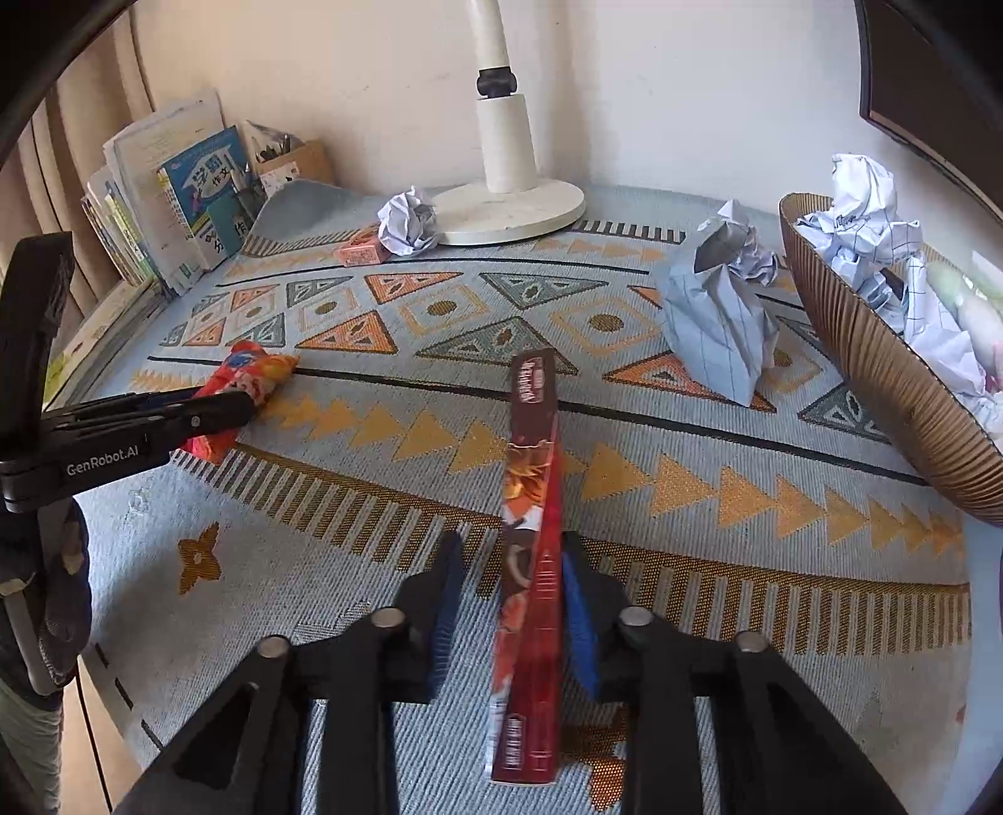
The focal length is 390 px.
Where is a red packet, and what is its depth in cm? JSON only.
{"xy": [524, 748], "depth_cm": 7.2}
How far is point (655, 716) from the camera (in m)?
0.049
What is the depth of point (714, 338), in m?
0.137
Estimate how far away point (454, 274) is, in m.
0.252
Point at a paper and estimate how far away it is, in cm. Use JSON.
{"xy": [405, 216], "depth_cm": 24.4}
